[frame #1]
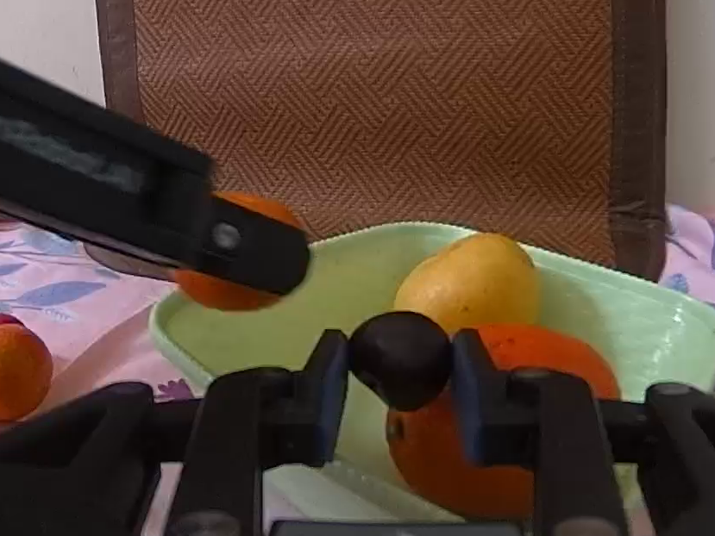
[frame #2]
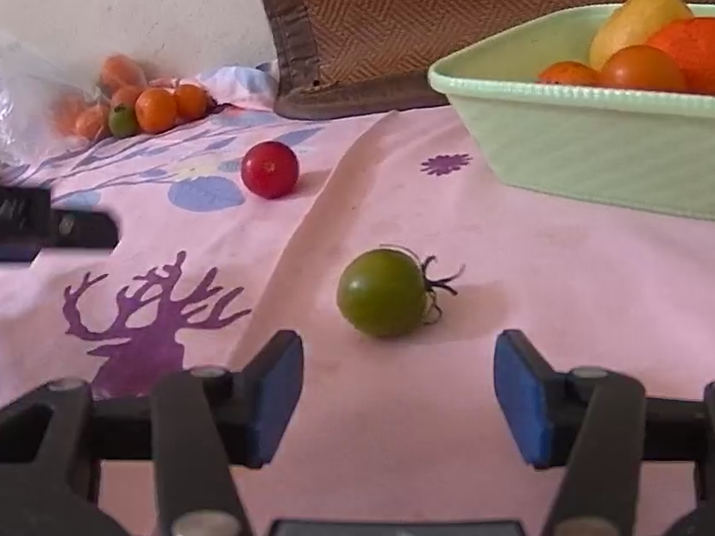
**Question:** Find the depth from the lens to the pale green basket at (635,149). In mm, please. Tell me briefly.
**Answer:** Around 221 millimetres.

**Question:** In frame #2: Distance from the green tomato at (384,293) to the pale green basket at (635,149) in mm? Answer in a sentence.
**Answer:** I'd say 104 millimetres.

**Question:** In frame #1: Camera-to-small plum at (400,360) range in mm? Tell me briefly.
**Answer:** Depth: 133 millimetres.

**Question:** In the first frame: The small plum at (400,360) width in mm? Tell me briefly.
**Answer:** Looks like 23 millimetres.

